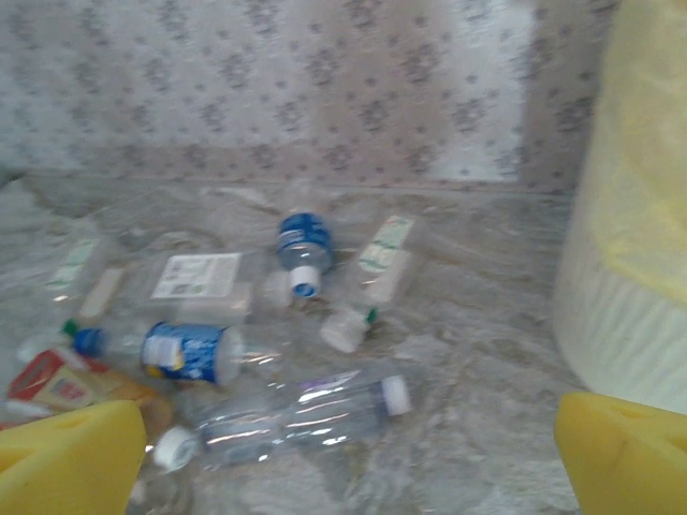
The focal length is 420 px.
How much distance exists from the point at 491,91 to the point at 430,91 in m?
0.068

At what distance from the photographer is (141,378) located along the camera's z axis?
44.3 cm

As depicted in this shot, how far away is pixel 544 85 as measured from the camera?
0.456m

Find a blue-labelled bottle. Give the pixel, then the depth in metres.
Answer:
[194,352], 0.386 metres

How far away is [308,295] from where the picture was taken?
45.2 centimetres

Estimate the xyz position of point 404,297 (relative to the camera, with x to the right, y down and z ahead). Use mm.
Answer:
(65, 44, 463)

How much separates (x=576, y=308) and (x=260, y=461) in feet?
0.983

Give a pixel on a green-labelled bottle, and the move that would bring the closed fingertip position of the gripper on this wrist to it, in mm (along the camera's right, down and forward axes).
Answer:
[376, 269], offset (30, -24, 325)

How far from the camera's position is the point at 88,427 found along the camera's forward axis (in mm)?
77

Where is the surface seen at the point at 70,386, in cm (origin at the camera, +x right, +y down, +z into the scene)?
(-24.6, 11.6, 37.2)

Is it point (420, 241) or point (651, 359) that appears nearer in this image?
point (651, 359)

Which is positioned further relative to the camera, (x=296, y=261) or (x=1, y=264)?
(x=1, y=264)

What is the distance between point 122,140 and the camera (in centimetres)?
66.1

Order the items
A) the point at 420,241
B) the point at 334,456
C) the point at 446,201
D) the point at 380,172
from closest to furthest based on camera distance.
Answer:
1. the point at 334,456
2. the point at 420,241
3. the point at 446,201
4. the point at 380,172

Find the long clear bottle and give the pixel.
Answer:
(302, 412)

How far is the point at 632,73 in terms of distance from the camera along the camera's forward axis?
20.0cm

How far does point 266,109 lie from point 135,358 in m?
0.350

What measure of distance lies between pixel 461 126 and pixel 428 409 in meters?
0.336

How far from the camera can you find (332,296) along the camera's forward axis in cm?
47.7

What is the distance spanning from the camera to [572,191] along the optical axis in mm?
538
